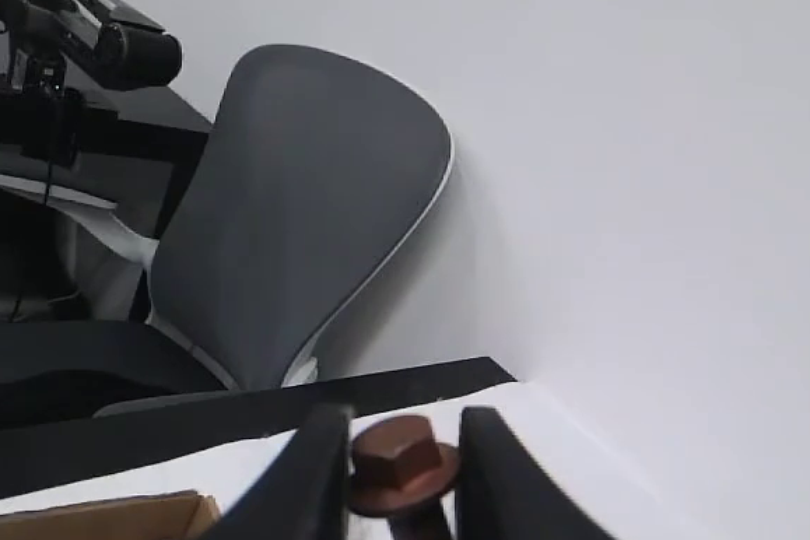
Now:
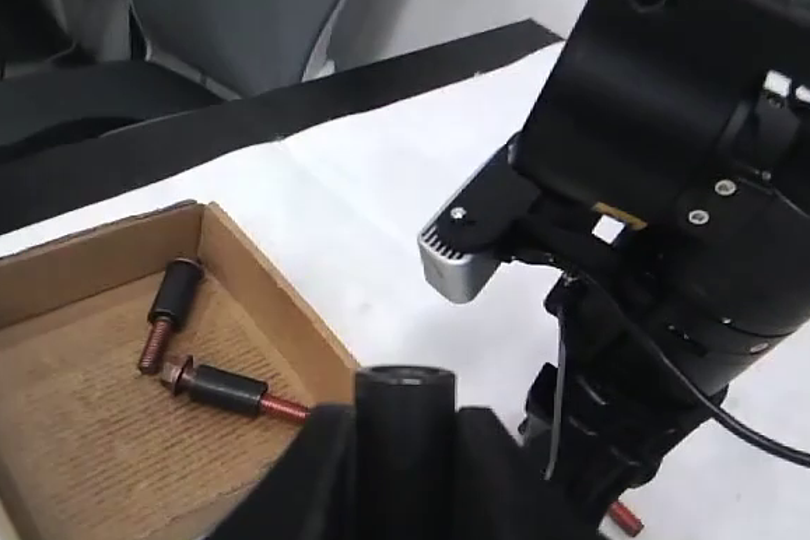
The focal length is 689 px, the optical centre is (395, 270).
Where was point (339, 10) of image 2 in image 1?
[331, 322]
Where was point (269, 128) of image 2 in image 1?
[261, 425]
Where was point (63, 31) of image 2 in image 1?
[70, 279]
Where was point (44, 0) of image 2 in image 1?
[60, 251]
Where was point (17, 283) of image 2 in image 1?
out of view
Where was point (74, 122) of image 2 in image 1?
[67, 372]
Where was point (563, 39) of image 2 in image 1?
[513, 379]
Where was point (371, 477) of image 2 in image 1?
moved
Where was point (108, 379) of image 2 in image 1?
out of view
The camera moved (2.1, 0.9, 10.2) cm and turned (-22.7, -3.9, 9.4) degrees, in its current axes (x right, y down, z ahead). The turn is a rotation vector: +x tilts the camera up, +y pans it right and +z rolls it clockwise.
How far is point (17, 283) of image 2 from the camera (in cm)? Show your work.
In image 1: out of view, so can't triangulate
Depth ≈ 33.9 cm
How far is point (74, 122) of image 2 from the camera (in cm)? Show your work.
In image 1: (67, 372)
Lens distortion: small
Corrected for the turn = (67, 372) rotated by (22.7, 3.9, -9.4) degrees = (119, 145)
Disparity in x = 119 − 74 = 45 px
Pixels from centre = 119 − 395 = -276 px
Depth = (focal length × move right − pixels from centre × move ahead) / disparity = (689 × 2.1 − (-276) × 10.2) / 45 = (1446.9 − (-2815.2)) / 45 = 4262.1 / 45 = 94.7 cm
